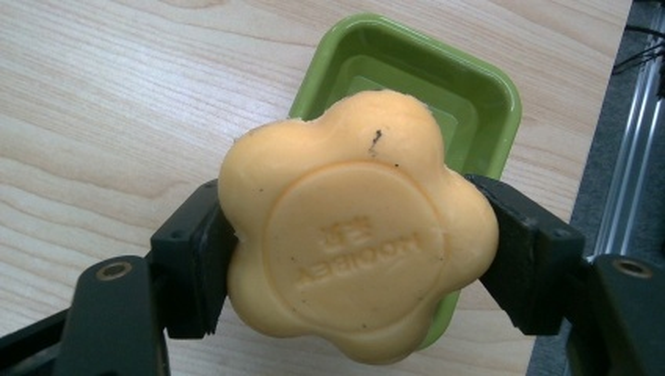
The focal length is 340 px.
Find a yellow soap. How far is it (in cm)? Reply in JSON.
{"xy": [363, 223], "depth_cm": 6.3}
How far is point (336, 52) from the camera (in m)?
0.146
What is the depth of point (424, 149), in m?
0.062
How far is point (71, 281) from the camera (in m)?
0.159
